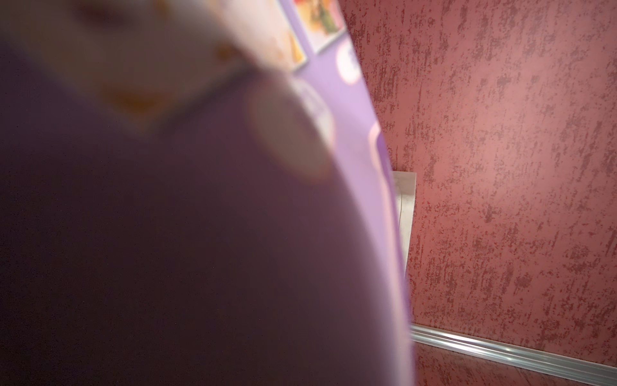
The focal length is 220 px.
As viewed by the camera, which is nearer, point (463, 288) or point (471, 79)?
point (471, 79)

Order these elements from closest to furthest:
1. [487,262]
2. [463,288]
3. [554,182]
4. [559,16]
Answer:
[559,16] → [554,182] → [487,262] → [463,288]

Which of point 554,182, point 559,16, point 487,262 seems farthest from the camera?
point 487,262

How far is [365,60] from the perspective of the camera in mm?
532

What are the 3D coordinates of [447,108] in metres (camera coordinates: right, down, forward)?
(0.332, -0.175, 0.503)

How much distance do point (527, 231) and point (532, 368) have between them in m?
0.353

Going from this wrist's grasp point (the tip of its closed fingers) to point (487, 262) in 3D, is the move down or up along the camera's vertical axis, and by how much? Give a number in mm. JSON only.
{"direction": "down", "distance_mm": 127}

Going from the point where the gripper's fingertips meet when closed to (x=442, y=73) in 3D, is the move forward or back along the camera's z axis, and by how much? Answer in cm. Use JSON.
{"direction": "forward", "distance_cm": 39.5}

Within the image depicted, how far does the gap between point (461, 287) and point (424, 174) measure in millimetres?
320

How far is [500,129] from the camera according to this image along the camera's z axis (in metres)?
0.482

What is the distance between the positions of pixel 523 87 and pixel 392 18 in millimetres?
309

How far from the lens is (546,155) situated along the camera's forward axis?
1.539ft

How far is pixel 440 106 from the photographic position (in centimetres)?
50.6

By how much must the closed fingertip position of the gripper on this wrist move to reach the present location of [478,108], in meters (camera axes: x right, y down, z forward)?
(0.390, -0.219, 0.390)

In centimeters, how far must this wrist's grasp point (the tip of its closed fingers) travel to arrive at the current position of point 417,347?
73.0

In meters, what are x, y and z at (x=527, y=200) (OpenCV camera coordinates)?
(0.516, 0.026, 0.500)

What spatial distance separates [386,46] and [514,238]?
533mm

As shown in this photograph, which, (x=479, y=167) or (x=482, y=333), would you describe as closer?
(x=479, y=167)

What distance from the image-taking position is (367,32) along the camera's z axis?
516mm

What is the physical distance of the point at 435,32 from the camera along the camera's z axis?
18.73 inches

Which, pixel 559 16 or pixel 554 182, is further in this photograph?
pixel 554 182

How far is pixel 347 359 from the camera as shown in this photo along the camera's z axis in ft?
0.165

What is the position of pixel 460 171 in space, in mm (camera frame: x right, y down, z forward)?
(381, -40, 527)

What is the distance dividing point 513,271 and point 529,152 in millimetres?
283

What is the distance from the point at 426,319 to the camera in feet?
2.156

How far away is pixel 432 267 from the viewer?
1.999ft

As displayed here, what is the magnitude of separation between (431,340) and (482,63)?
687 mm
